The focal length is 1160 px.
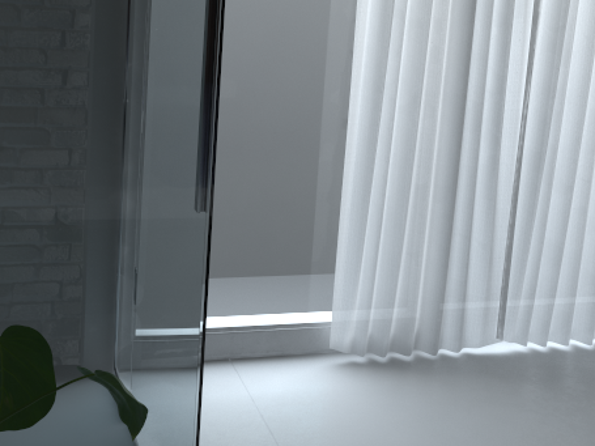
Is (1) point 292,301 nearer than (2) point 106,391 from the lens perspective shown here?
No

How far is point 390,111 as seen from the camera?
360cm

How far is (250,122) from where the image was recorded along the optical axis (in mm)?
3626

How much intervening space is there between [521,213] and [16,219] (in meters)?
2.06

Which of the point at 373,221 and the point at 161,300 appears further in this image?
the point at 373,221

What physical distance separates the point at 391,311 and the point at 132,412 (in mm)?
1904

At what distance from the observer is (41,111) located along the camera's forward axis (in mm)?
2194

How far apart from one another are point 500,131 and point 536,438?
3.23ft

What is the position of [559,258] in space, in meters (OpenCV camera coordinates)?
(0.90, 0.12, 3.91)

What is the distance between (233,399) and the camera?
3498mm

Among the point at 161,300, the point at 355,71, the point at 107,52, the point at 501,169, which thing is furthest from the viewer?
the point at 501,169

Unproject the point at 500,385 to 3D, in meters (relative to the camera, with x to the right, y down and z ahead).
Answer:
(0.65, 0.52, 3.70)

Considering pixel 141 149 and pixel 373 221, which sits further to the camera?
pixel 373 221

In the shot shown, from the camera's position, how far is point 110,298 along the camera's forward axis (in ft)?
7.67

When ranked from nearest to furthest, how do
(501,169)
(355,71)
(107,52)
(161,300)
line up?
(107,52) → (161,300) → (355,71) → (501,169)

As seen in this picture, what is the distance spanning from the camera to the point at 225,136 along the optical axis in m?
3.62

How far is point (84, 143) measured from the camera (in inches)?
87.9

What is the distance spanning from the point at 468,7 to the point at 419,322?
1.07 meters

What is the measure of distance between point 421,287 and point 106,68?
1.89 m

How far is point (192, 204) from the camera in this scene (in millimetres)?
2327

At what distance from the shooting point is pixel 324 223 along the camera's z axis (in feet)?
12.5

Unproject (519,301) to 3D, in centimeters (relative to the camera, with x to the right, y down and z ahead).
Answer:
(76, 27, 393)

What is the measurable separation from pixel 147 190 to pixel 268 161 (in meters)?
1.41
